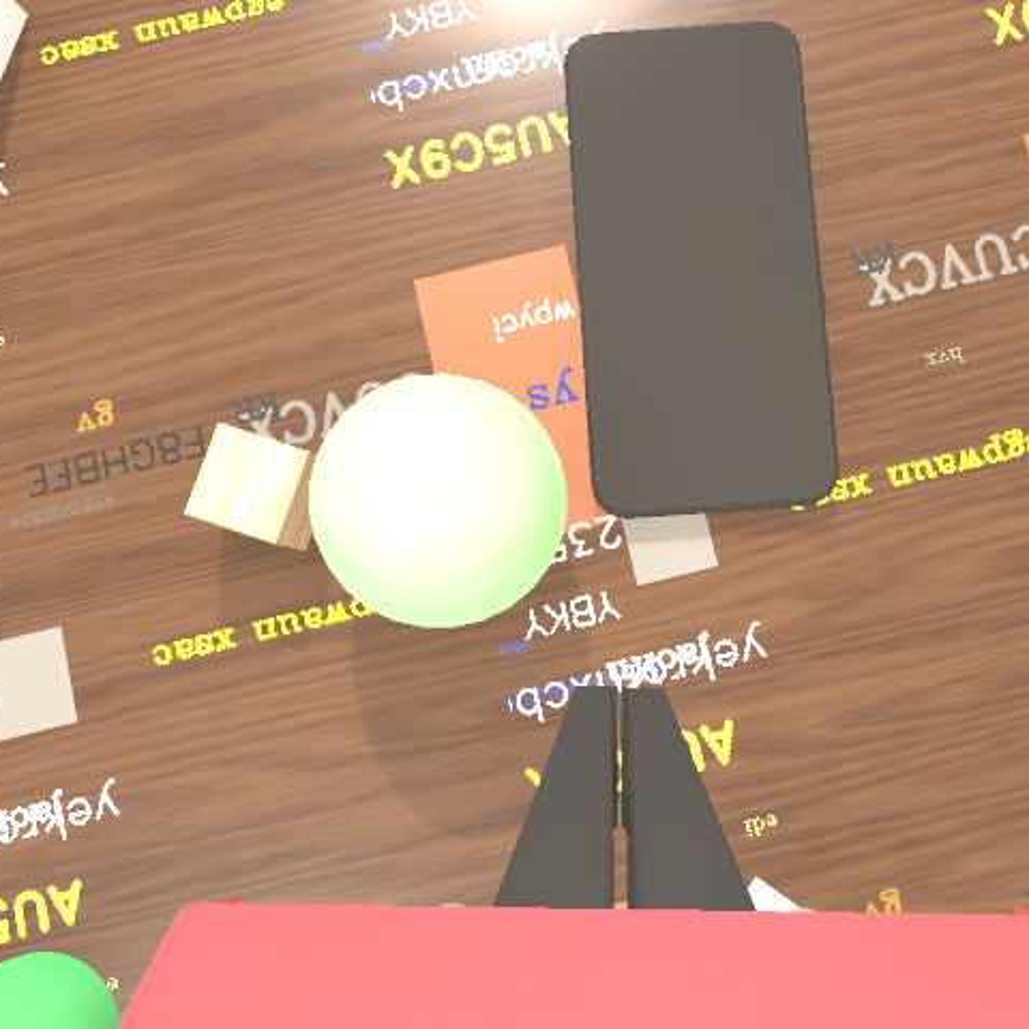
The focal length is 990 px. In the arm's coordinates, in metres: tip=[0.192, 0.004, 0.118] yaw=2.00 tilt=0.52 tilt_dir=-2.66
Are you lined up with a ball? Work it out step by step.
Ball: at (438, 500)
Going straight down, the gripper lands at: (625, 670)
Error right in the picture ≈ -0.044 m
Error up in the picture ≈ 0.042 m
Picture right, in the arm's axes = (cos(yaw), sin(yaw)) = (cos(2.00), sin(2.00)) = (-0.416, 0.909)
Picture up, in the arm's axes = (-sin(yaw), cos(yaw)) = (-0.909, -0.416)
Move = error right × picture right + error up × picture up = -0.044 × (-0.416, 0.909) + 0.042 × (-0.909, -0.416) = (-0.020, -0.057) m
Target = tip + move = (0.192, 0.004) + (-0.020, -0.057) = (0.172, -0.053) m
Distance to move = √((-0.020)² + (-0.057)²) = 0.060 m
Lined up (within 0.02 m)? 0.060 ≥ 0.02, so no
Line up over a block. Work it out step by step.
Block: at (256, 487)
Going straight down, the gripper lands at: (625, 670)
Error right in the picture ≈ -0.101 m
Error up in the picture ≈ 0.048 m
Picture right, in the arm's axes = (cos(yaw), sin(yaw)) = (cos(2.00), sin(2.00)) = (-0.416, 0.909)
Picture up, in the arm's axes = (-sin(yaw), cos(yaw)) = (-0.909, -0.416)
Move = error right × picture right + error up × picture up = -0.101 × (-0.416, 0.909) + 0.048 × (-0.909, -0.416) = (-0.002, -0.112) m
Target = tip + move = (0.192, 0.004) + (-0.002, -0.112) = (0.190, -0.108) m
Distance to move = √((-0.002)² + (-0.112)²) = 0.112 m
Already lined up (within 0.02 m)? 0.112 ≥ 0.02, so no
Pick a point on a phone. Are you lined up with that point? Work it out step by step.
Phone: at (699, 271)
Going straight down, the gripper lands at: (625, 670)
Error right in the picture ≈ 0.020 m
Error up in the picture ≈ 0.118 m
Picture right, in the arm's axes = (cos(yaw), sin(yaw)) = (cos(2.00), sin(2.00)) = (-0.416, 0.909)
Picture up, in the arm's axes = (-sin(yaw), cos(yaw)) = (-0.909, -0.416)
Move = error right × picture right + error up × picture up = 0.020 × (-0.416, 0.909) + 0.118 × (-0.909, -0.416) = (-0.116, -0.031) m
Target = tip + move = (0.192, 0.004) + (-0.116, -0.031) = (0.076, -0.027) m
Distance to move = √((-0.116)² + (-0.031)²) = 0.120 m
Lined up (within 0.02 m)? 0.120 ≥ 0.02, so no
